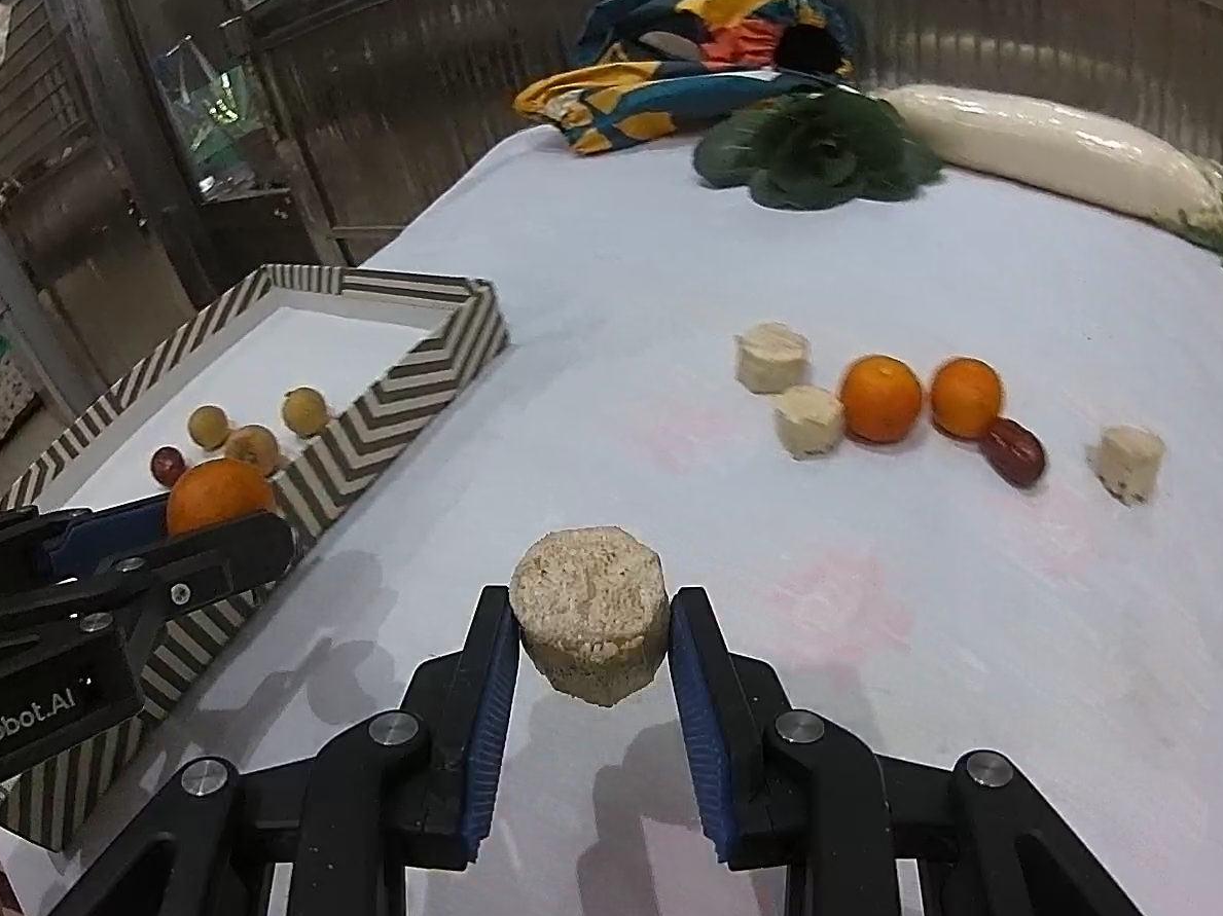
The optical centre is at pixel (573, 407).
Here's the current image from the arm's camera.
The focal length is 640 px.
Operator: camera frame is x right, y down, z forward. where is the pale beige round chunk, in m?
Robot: (0.002, 0.032, 0.109)
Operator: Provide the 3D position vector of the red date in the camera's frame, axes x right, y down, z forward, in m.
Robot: (0.156, 0.002, 0.189)
